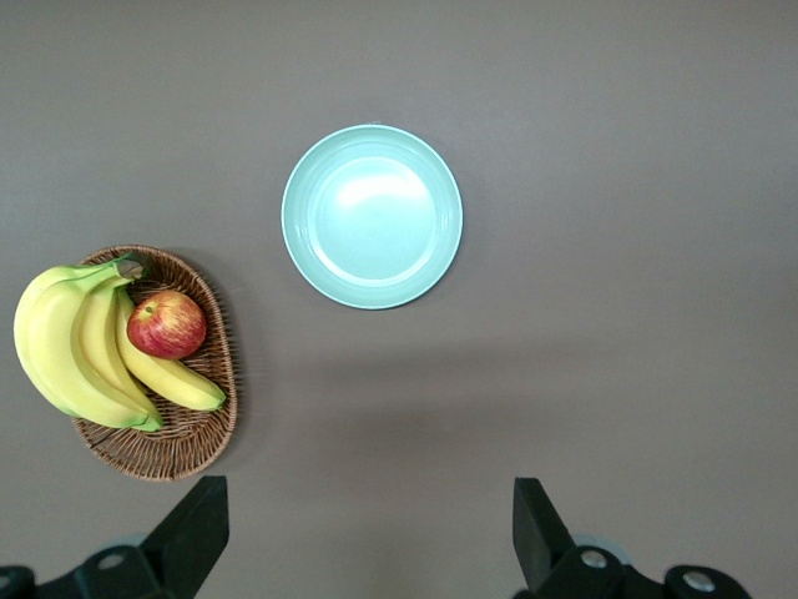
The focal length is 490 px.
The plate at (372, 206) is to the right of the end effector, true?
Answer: no
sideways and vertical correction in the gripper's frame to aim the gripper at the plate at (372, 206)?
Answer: left by 2.5 cm, up by 13.9 cm
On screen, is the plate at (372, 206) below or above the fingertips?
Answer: above
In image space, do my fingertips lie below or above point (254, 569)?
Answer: above
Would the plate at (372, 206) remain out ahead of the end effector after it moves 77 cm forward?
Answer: no
